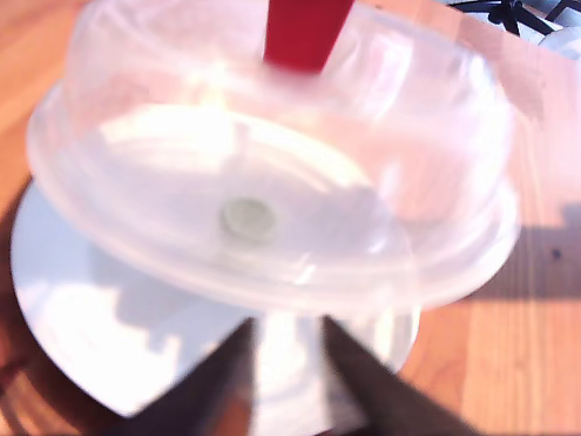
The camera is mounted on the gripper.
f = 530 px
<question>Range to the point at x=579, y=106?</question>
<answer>51.5 centimetres.</answer>
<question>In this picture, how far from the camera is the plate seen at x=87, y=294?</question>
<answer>23.0 centimetres.</answer>
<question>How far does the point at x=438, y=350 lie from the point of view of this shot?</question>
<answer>28.5 centimetres.</answer>
